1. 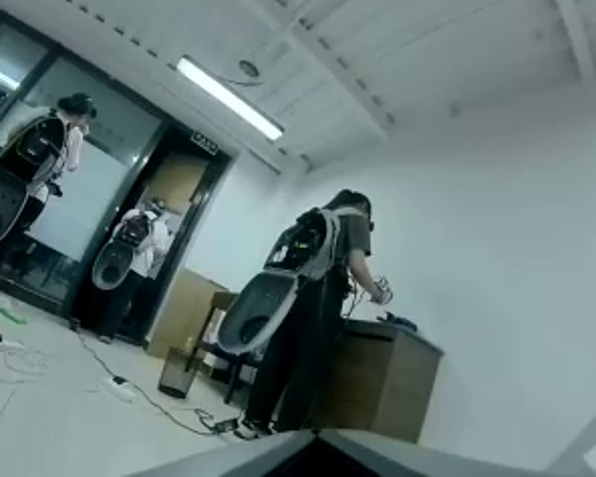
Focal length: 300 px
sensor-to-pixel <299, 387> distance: 1.26 m
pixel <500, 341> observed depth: 1.27 m
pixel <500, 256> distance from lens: 1.51 m
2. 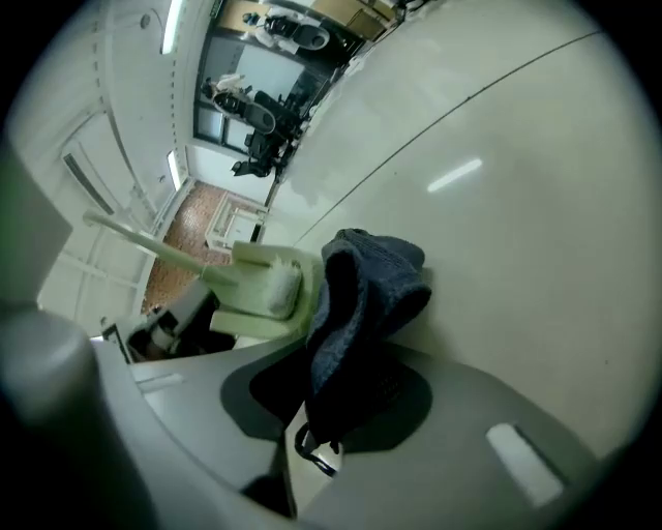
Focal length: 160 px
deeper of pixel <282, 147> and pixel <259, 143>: pixel <282, 147>
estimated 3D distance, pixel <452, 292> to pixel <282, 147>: 4.34 m
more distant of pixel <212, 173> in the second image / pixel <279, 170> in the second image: pixel <212, 173> in the second image
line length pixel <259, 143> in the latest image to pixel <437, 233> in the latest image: 4.01 m
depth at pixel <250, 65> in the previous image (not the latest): 2.51 m
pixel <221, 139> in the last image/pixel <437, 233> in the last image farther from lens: pixel <221, 139> in the last image
